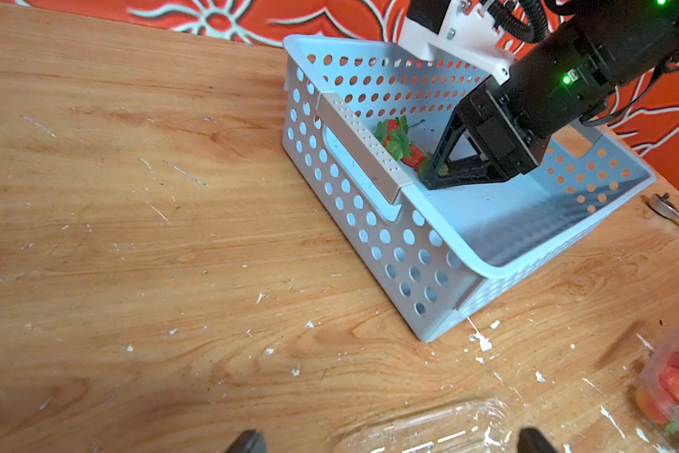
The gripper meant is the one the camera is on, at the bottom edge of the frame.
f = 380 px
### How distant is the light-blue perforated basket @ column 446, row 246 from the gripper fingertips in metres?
0.105 meters

